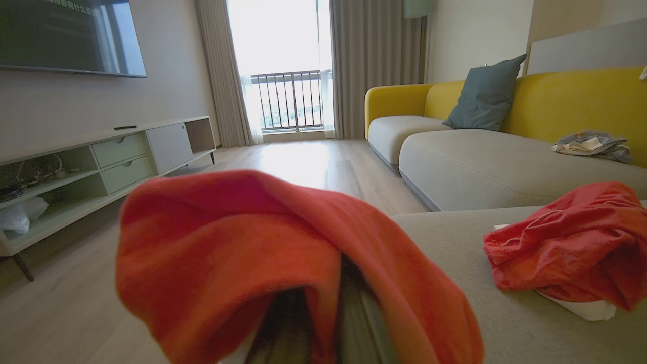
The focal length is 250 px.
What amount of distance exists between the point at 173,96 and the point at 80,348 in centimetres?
249.0

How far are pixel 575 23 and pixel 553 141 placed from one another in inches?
42.56

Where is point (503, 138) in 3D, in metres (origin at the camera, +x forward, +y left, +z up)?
(1.142, -0.834, 0.199)

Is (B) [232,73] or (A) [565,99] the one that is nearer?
(A) [565,99]

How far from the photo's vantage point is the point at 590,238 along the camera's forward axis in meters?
0.24

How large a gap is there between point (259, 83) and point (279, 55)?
482mm

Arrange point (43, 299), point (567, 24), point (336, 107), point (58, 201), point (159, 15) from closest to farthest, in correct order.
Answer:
point (43, 299)
point (58, 201)
point (567, 24)
point (159, 15)
point (336, 107)

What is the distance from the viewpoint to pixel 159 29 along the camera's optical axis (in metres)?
2.41

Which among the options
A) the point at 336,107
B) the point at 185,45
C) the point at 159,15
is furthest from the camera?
the point at 336,107

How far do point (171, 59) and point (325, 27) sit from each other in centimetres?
191.3

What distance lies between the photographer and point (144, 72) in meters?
2.12

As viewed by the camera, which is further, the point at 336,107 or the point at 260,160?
the point at 336,107

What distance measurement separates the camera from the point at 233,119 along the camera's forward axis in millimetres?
3530

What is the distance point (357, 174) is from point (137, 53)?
2.04 meters

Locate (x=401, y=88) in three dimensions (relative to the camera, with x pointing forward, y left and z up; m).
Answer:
(2.602, -0.822, 0.962)

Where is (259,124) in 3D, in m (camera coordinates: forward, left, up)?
(3.712, 0.935, 0.838)

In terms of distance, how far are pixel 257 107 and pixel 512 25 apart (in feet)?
9.90

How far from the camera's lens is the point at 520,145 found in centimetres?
98.9

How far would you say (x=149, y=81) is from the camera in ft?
7.34

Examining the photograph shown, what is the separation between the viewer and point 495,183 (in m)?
0.75

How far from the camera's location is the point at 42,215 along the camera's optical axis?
114.9 cm

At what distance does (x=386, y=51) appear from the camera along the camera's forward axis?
3255 millimetres

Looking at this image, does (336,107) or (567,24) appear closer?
(567,24)
